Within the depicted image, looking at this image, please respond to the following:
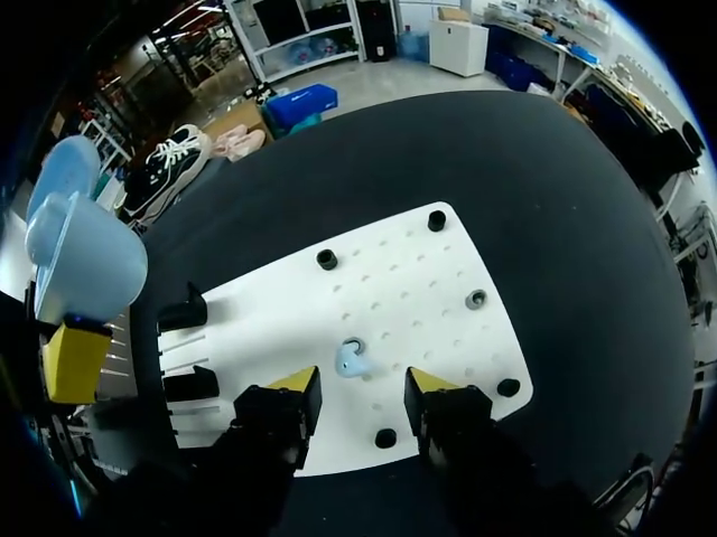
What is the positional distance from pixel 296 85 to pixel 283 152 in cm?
263.4

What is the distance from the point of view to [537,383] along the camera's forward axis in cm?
12.0

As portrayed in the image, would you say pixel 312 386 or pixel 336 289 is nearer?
pixel 312 386

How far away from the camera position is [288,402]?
0.253 feet

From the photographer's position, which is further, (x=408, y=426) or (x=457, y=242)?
(x=457, y=242)

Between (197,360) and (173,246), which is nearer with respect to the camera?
(197,360)

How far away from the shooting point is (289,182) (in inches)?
8.30

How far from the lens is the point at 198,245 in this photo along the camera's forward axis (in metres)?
0.208

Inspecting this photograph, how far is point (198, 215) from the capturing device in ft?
0.739

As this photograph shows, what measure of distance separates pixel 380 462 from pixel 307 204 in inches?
8.17

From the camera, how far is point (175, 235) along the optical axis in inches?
8.83

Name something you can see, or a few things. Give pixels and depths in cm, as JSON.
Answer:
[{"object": "loose light blue earbud", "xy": [353, 358], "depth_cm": 11.3}, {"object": "board", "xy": [426, 281], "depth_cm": 14.9}]

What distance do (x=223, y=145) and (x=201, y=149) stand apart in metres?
0.167

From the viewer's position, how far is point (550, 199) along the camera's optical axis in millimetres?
163

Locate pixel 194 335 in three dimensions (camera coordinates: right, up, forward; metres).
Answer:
(-0.147, -0.047, 0.163)

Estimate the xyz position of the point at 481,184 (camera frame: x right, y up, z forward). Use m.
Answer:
(0.104, 0.086, 0.178)

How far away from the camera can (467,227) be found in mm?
166

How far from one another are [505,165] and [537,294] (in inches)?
5.22
